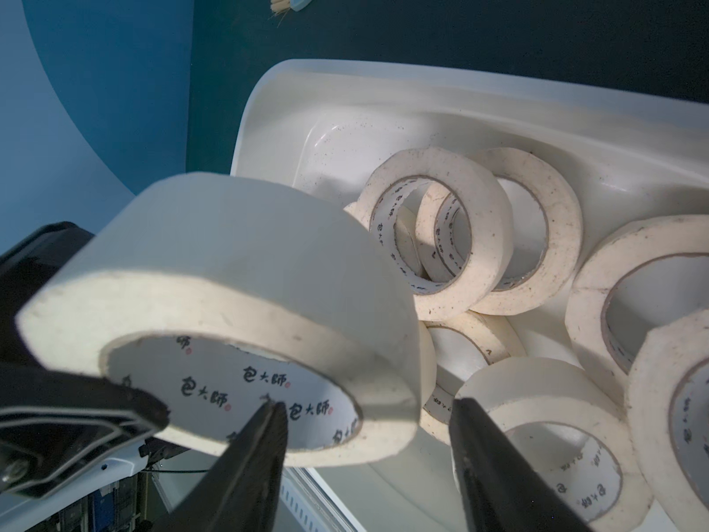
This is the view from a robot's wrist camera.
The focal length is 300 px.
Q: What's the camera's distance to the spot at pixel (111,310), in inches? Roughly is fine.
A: Approx. 3 inches
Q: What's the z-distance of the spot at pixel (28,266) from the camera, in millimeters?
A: Approx. 115 millimeters
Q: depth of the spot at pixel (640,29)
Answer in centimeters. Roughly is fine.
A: Approx. 18 centimeters
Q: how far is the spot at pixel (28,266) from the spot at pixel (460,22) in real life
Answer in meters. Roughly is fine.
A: Approx. 0.32 meters
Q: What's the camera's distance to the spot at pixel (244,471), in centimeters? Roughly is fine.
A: Approx. 7 centimeters
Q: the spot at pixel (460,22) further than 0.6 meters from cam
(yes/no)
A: No
